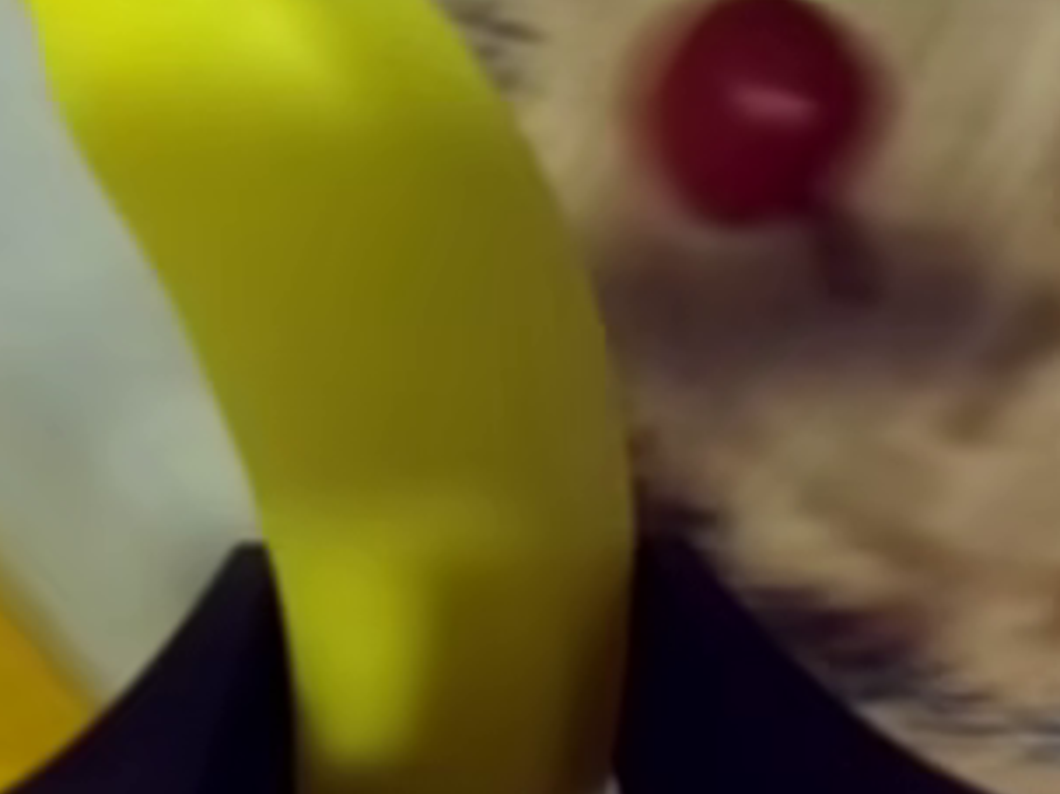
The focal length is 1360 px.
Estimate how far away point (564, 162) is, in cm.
32.5
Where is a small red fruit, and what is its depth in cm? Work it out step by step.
Position in the image: (767, 82)
Edge pixels: (670, 45), (846, 177)
Size in pixels = √((846 - 670)² + (177 - 45)²) = 220 px
Actual size ≈ 4.7 cm
Depth = focal length · actual size / size in pixels = 1360 · 4.7 / 220 = 29.1 cm
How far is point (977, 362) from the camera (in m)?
0.305
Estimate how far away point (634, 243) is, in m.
0.324
